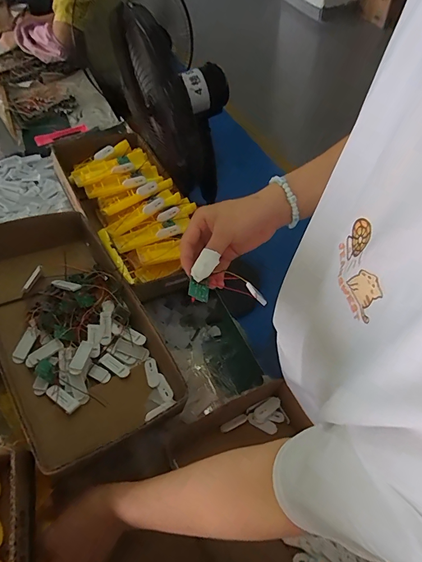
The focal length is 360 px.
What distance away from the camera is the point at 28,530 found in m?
0.415

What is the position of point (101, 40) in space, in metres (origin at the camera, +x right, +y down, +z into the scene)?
(-0.419, -0.925, 1.380)

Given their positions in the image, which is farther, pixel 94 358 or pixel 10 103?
pixel 10 103

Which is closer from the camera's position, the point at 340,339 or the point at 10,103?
the point at 340,339

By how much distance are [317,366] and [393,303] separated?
6.58 inches

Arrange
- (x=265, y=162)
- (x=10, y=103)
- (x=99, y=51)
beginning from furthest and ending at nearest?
1. (x=265, y=162)
2. (x=99, y=51)
3. (x=10, y=103)

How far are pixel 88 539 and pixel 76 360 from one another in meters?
0.236

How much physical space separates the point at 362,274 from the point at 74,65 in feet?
5.185

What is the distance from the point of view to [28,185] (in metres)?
0.936

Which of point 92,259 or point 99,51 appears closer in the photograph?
point 92,259

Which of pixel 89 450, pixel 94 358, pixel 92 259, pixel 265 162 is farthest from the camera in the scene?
pixel 265 162

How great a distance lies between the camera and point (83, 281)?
0.658 meters

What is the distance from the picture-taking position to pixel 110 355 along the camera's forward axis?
60.0 cm

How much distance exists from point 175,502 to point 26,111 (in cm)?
130.2

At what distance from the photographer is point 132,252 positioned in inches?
27.69

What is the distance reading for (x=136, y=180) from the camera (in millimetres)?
771

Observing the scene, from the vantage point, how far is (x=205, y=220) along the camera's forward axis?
42.3 cm

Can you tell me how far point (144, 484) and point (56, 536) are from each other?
0.126 meters

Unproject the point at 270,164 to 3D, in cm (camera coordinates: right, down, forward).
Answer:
(30.7, -60.3, 186.4)

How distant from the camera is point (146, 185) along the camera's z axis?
763 mm

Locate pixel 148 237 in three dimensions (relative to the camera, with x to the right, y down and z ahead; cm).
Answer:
(-12.2, -8.5, 70.0)

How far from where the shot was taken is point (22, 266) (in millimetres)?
656

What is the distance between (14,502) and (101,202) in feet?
1.797
